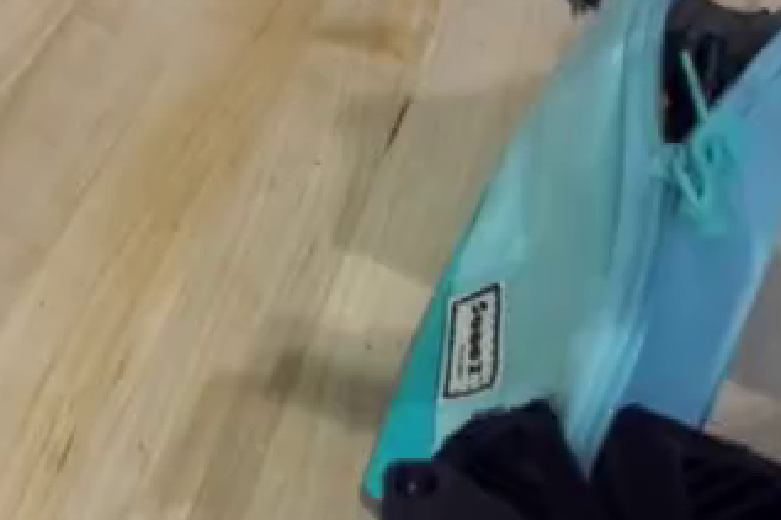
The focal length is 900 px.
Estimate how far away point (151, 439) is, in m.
0.26
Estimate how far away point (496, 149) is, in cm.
34.2
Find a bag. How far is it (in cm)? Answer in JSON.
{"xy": [604, 272], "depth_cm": 21.2}
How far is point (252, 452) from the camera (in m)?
0.27
